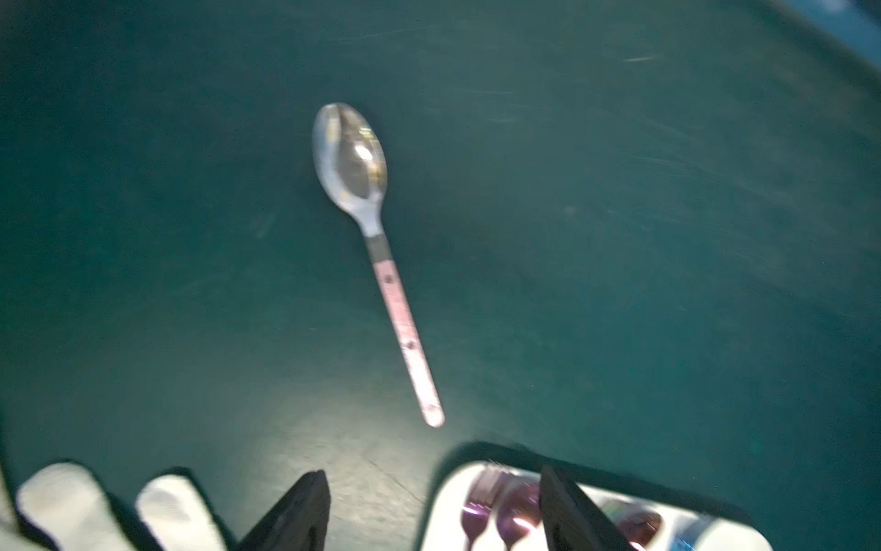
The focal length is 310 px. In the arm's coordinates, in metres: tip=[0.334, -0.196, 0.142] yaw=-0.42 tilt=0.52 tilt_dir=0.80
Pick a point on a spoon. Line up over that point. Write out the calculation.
Spoon: at (518, 517)
Where the gripper would land: (400, 369)
Gap right in the image ≈ 0.084 m
Gap up in the image ≈ -0.099 m
Image right, in the arm's axes = (cos(yaw), sin(yaw)) = (cos(-0.42), sin(-0.42)) = (0.913, -0.408)
Image up, in the arm's axes = (-sin(yaw), cos(yaw)) = (0.408, 0.913)
Move = gap right × image right + gap up × image up = 0.084 × (0.913, -0.408) + (-0.099) × (0.408, 0.913) = (0.036, -0.125) m
Target = tip + move = (0.334, -0.196) + (0.036, -0.125) = (0.370, -0.321) m
Length of the move = √(0.036² + (-0.125)²) = 0.130 m
Lined up already (within 0.02 m)? 0.130 ≥ 0.02, so no
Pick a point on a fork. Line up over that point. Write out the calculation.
Fork: at (491, 480)
Where the gripper would land: (400, 369)
Gap right in the image ≈ 0.066 m
Gap up in the image ≈ -0.078 m
Image right, in the arm's axes = (cos(yaw), sin(yaw)) = (cos(-0.42), sin(-0.42)) = (0.913, -0.408)
Image up, in the arm's axes = (-sin(yaw), cos(yaw)) = (0.408, 0.913)
Move = gap right × image right + gap up × image up = 0.066 × (0.913, -0.408) + (-0.078) × (0.408, 0.913) = (0.028, -0.098) m
Target = tip + move = (0.334, -0.196) + (0.028, -0.098) = (0.362, -0.294) m
Length of the move = √(0.028² + (-0.098)²) = 0.102 m
Lined up already (within 0.02 m)? 0.102 ≥ 0.02, so no
